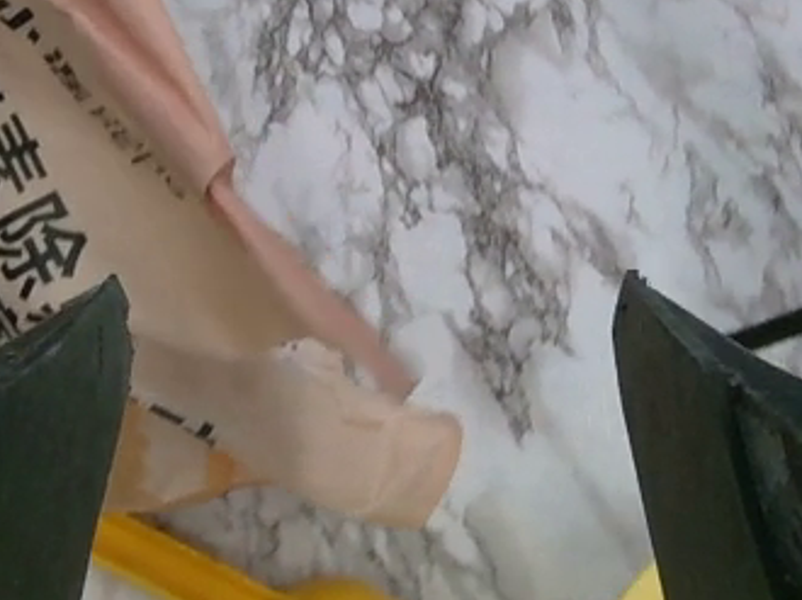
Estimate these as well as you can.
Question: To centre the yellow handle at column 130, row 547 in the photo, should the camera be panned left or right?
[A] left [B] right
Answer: A

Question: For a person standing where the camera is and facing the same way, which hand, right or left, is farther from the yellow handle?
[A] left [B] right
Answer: B

